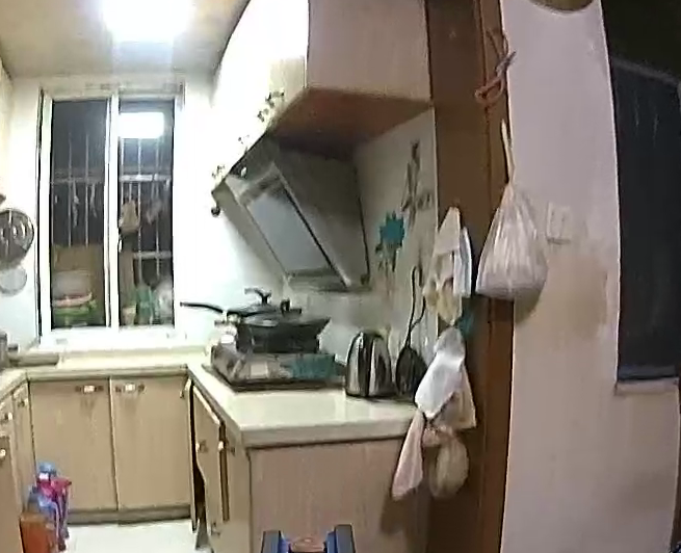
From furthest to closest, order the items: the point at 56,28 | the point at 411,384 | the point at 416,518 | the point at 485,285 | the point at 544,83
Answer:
the point at 56,28 > the point at 411,384 > the point at 416,518 > the point at 544,83 > the point at 485,285

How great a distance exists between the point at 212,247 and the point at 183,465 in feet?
3.829

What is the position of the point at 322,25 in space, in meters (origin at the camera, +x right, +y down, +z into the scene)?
(-0.039, -0.679, 1.633)

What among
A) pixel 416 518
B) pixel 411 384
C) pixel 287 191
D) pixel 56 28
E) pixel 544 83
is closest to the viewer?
pixel 544 83

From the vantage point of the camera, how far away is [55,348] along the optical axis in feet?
10.050

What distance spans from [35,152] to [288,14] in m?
1.997

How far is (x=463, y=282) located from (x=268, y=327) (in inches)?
35.09

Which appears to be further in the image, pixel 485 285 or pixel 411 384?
pixel 411 384

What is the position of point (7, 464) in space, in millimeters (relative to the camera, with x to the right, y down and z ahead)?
(-978, 526, 1640)

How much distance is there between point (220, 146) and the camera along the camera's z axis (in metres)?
2.977

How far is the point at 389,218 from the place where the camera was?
6.916ft

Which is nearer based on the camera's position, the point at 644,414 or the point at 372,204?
the point at 644,414

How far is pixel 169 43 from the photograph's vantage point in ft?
9.495

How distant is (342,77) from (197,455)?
5.344 ft

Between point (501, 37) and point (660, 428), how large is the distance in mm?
1155

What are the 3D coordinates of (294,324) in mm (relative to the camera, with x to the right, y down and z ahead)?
(-157, 165, 2194)

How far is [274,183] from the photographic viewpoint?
234.8 cm

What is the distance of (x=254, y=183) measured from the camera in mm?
2597

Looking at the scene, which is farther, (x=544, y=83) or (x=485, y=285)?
(x=544, y=83)

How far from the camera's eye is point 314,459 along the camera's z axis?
5.180 ft

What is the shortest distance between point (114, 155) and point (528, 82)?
8.374ft

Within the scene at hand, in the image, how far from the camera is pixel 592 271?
1.550 meters

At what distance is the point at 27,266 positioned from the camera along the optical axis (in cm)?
308.2
